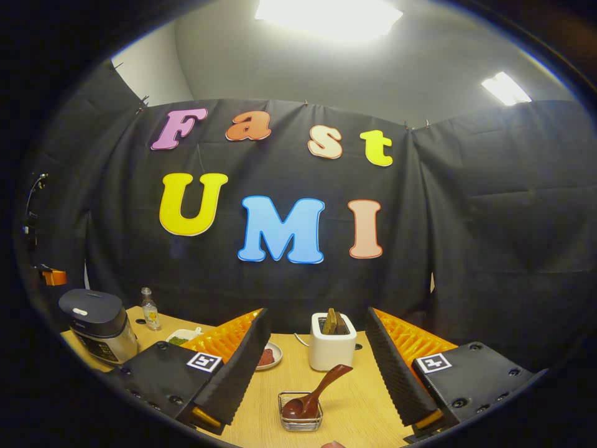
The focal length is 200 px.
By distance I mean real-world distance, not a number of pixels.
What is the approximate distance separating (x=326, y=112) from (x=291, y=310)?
4.260 ft

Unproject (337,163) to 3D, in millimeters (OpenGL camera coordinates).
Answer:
(204, 364, -1003)

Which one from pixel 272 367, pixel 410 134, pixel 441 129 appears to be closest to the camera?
pixel 272 367

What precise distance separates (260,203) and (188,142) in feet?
1.95

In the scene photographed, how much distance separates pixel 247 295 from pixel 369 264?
596 millimetres

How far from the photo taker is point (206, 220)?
2.720 ft

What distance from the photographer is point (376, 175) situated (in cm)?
102.2

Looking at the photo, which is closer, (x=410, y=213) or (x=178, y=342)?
(x=178, y=342)

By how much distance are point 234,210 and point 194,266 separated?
1.139 feet

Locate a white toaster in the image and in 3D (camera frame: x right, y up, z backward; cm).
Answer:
(331, 342), at (8.0, -35.8, -43.9)

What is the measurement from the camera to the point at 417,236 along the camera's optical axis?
0.91 metres

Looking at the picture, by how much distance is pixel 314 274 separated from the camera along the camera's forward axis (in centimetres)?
87.0

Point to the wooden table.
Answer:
(349, 398)

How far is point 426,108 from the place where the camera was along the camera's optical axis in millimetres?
1651

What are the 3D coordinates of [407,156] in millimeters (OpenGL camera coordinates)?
(673, 494, -1060)

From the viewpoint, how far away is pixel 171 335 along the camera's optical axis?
1.777 ft

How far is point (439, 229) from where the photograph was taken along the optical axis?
0.82 metres

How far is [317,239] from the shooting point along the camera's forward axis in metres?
0.90

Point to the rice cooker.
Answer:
[96,325]

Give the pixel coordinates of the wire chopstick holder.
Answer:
[300,412]

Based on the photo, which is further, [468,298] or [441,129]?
[441,129]
